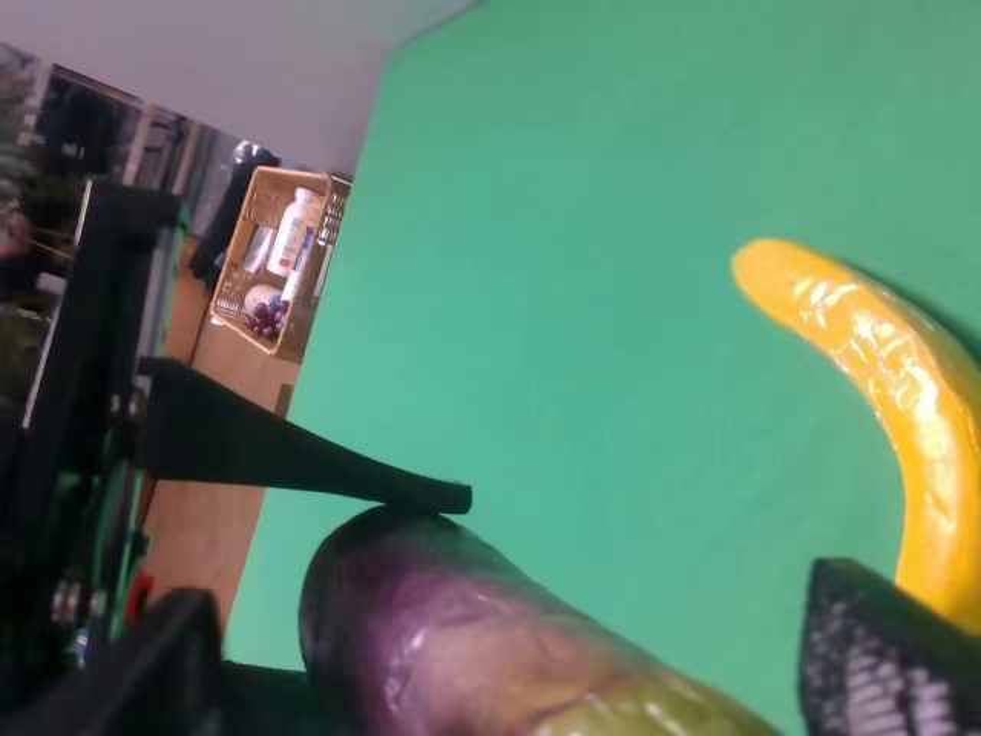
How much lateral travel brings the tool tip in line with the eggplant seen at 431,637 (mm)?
Left 13 mm.
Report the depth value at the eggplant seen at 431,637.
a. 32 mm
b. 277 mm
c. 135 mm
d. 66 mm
c
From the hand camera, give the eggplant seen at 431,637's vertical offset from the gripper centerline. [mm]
Down 13 mm.
